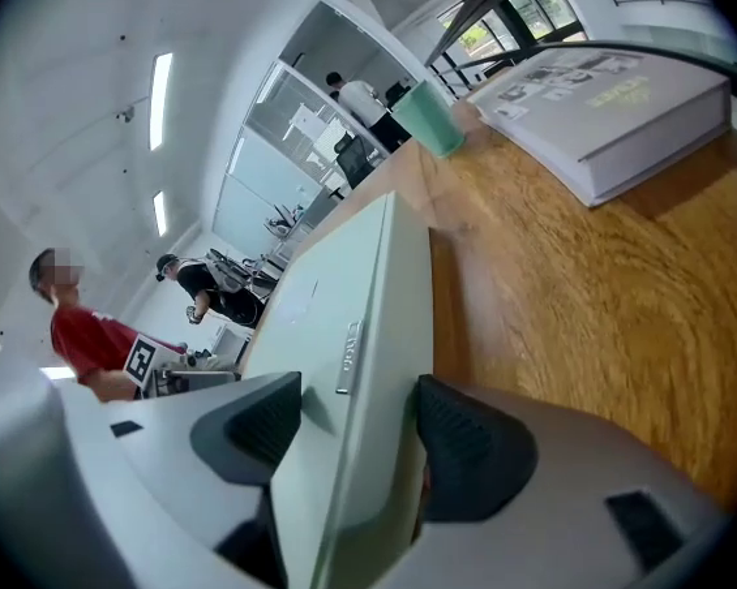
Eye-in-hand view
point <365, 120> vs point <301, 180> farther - Point <301, 180>
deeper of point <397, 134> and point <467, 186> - Point <397, 134>
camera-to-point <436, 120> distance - 20.6 centimeters
